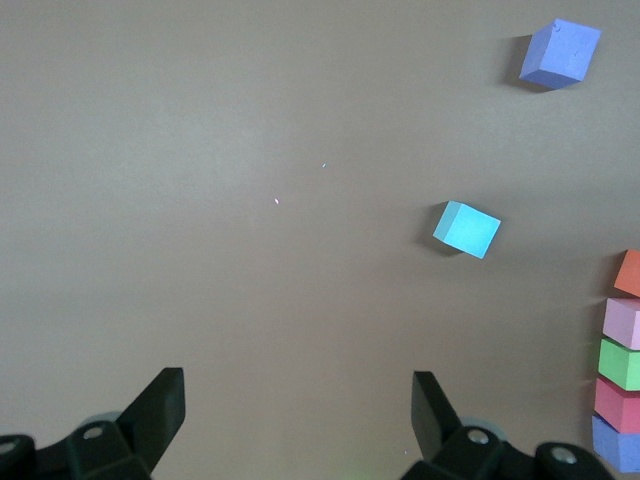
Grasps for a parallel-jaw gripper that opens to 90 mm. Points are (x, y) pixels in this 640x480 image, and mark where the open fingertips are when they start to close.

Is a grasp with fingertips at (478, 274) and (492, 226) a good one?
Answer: No

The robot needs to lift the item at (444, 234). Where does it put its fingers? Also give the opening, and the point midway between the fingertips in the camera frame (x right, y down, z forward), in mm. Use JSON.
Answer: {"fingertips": [[452, 255], [475, 200]], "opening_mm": 87, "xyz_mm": [204, -23, 562]}

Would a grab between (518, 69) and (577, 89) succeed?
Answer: Yes

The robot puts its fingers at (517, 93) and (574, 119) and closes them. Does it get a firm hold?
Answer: No

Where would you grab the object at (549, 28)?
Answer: [[517, 68], [578, 89]]

